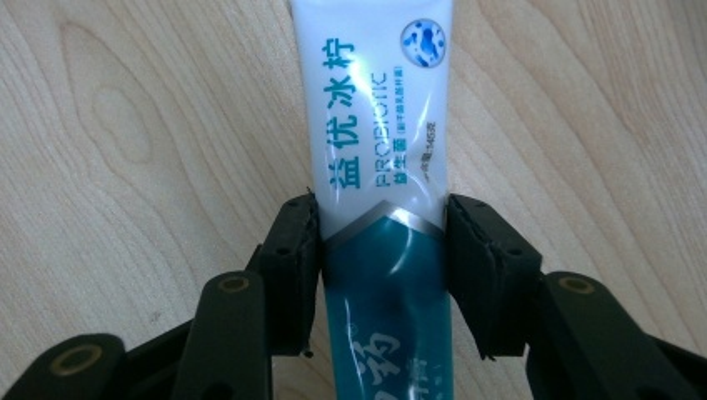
- Calculate the distance from the spot at pixel (486,29) to the toothpaste tube at (384,125). Report lengths in centimeters. Answer in a sentence.
- Between the spot at pixel (486,29) and the toothpaste tube at (384,125), the distance is 5.3cm.
- Straight-line distance, the spot at pixel (422,139) to the spot at pixel (95,297)? Report lengths in centimeters. Answer in a sentence.
- A string stretched from the spot at pixel (422,139) to the spot at pixel (95,297) would measure 10.7cm.
- Need the farther of the spot at pixel (372,254) and the spot at pixel (42,154) from the camera. Answer in a sentence.
- Between the spot at pixel (372,254) and the spot at pixel (42,154), the one lying at greater depth is the spot at pixel (42,154).
- How long would a straight line from the spot at pixel (372,254) to the spot at pixel (576,132) be? Report lengths in centimeters. Answer in a sentence.
- The 3D distance between the spot at pixel (372,254) and the spot at pixel (576,132) comes to 7.6cm.
- What's the camera's distance to the toothpaste tube at (384,125)? Report lengths in centimeters. Answer in a sentence.
- Along the camera's viewing axis, the toothpaste tube at (384,125) is 7.9cm out.
- How far does the camera sit from the spot at pixel (422,139)? Report lengths in centimeters. Answer in a sentence.
- Measured from the camera, the spot at pixel (422,139) is 8.0cm away.
- Give me the range from the camera to the spot at pixel (652,89). Report lengths in centimeters. Answer in a sentence.
- As far as I can tell, the spot at pixel (652,89) is 10.8cm from the camera.
- Let me know the depth of the spot at pixel (576,132). Report lengths in centimeters. Answer in a sentence.
- The photo places the spot at pixel (576,132) at a depth of 10.9cm.
